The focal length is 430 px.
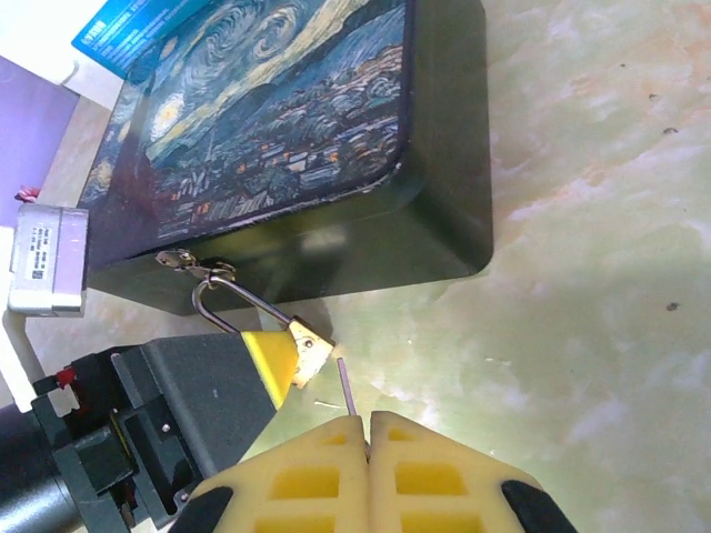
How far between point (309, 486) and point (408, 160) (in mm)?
93

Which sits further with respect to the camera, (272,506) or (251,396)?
(251,396)

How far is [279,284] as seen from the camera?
226mm

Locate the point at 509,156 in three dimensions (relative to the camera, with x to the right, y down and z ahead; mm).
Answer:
(72, -53, 206)

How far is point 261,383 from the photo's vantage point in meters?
0.173

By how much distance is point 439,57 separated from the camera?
162 millimetres

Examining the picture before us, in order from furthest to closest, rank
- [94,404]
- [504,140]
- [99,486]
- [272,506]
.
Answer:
1. [504,140]
2. [94,404]
3. [99,486]
4. [272,506]

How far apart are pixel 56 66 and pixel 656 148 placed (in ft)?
1.336

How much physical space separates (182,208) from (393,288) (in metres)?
0.106

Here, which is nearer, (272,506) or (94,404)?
(272,506)

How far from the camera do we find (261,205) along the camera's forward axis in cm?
15.8

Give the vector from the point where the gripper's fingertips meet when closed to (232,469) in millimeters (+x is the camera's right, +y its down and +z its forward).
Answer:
(-22, -4, -24)

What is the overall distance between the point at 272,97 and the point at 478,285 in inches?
4.73

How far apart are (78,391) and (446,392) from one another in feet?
0.474

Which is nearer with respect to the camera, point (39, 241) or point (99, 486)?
point (99, 486)

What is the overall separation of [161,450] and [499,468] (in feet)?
0.432

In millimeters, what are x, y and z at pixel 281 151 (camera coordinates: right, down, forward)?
(-29, -44, 163)

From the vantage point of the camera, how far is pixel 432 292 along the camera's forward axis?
20.4cm

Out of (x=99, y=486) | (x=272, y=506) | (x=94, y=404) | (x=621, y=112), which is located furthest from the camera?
(x=621, y=112)

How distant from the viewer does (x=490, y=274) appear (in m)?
0.190

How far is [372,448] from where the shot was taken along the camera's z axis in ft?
0.244

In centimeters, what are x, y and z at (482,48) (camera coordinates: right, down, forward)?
(6.7, -11.8, 23.1)

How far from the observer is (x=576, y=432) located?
5.93 inches

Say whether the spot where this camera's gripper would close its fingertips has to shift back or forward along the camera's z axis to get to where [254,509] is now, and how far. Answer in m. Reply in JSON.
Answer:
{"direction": "back", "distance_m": 0.034}

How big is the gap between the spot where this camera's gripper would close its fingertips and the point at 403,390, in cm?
10.5

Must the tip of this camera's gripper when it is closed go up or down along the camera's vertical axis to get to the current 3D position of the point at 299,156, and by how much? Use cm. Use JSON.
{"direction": "up", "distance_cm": 7.6}

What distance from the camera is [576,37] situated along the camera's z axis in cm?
20.8
